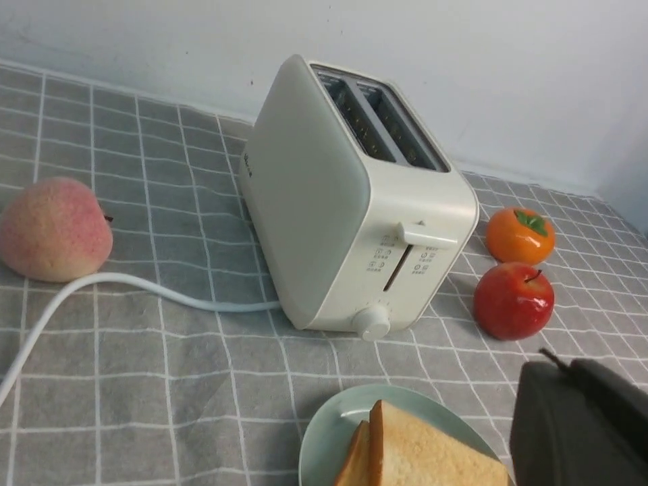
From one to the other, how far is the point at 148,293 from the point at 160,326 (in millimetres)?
29

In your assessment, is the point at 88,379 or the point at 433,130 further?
the point at 433,130

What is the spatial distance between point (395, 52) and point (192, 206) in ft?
1.17

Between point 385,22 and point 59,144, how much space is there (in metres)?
0.41

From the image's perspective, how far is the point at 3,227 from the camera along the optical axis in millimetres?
413

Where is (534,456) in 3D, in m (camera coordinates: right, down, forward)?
(0.035, 0.036, 0.101)

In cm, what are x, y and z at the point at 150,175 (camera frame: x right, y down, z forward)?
(-16.8, -6.5, 59.2)

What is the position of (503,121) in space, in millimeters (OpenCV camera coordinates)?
(270, -183, 923)

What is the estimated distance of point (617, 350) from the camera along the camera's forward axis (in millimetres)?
728

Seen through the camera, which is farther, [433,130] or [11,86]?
[433,130]

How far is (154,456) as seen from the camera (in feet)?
1.27

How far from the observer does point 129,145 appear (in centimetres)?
61.3

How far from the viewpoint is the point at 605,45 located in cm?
86.8

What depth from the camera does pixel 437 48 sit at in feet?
2.60

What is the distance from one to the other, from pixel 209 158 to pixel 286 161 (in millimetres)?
173

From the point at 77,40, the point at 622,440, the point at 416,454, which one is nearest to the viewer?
the point at 622,440

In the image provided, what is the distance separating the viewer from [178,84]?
2.371 ft

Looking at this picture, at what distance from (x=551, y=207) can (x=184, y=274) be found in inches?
27.08

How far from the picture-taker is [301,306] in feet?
1.61

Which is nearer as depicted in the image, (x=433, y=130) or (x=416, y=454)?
(x=416, y=454)

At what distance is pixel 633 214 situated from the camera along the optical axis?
117.0 cm

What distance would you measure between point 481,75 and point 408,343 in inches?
17.72

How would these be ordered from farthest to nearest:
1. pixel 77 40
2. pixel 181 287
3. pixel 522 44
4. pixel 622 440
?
pixel 522 44 > pixel 77 40 > pixel 181 287 > pixel 622 440
